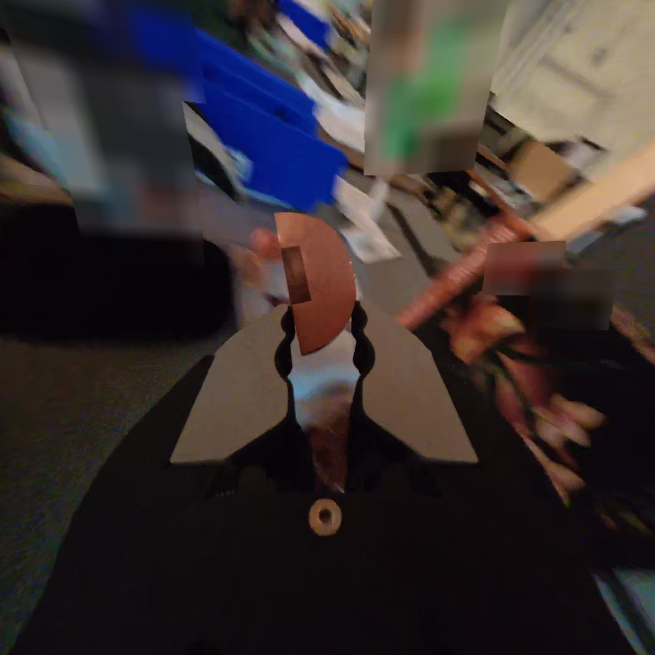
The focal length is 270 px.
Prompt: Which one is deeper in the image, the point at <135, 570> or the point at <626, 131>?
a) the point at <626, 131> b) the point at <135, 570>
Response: a

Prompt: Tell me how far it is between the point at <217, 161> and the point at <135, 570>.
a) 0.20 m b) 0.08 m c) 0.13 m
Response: a

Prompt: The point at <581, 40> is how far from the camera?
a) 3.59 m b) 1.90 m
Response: a

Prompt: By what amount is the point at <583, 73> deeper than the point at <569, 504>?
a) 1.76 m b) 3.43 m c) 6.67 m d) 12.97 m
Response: b

